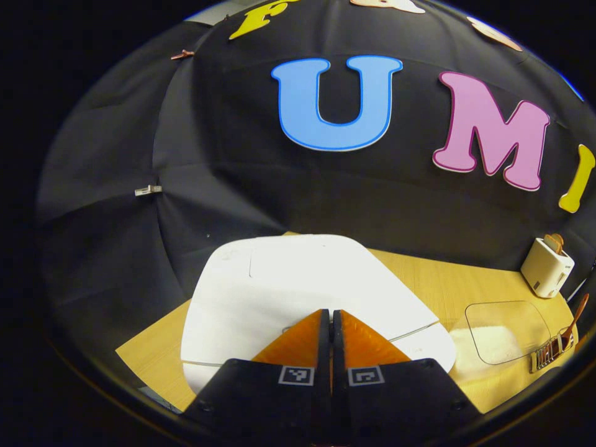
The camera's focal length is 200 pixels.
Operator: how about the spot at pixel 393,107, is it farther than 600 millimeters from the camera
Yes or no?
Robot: no
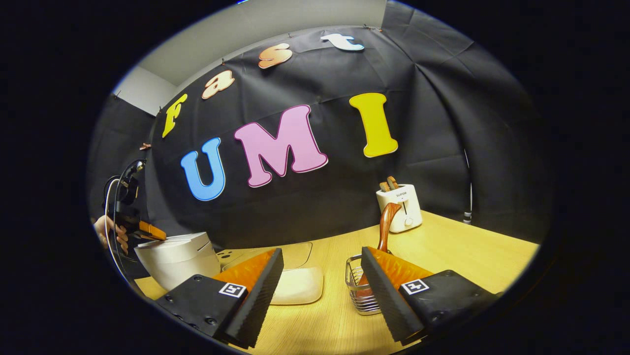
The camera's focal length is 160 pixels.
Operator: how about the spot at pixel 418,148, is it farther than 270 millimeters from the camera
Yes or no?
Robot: yes
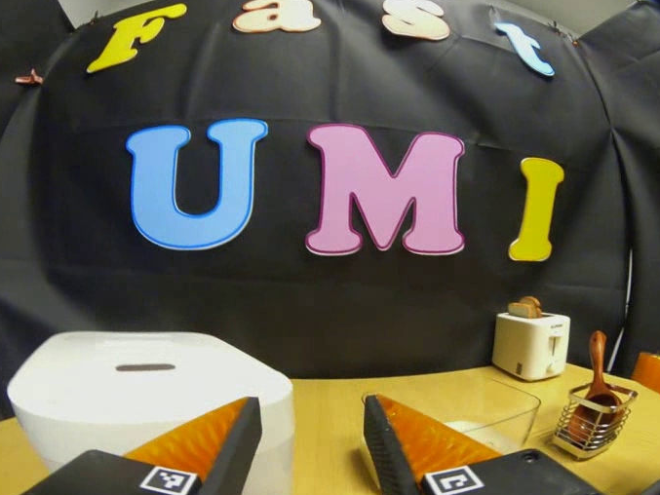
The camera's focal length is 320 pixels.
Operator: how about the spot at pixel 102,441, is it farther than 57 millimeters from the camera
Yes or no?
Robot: yes
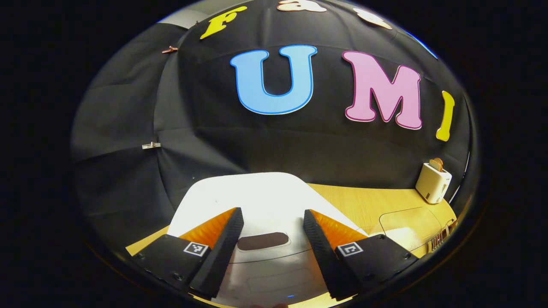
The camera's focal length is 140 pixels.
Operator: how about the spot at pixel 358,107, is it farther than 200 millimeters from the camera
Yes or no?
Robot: yes
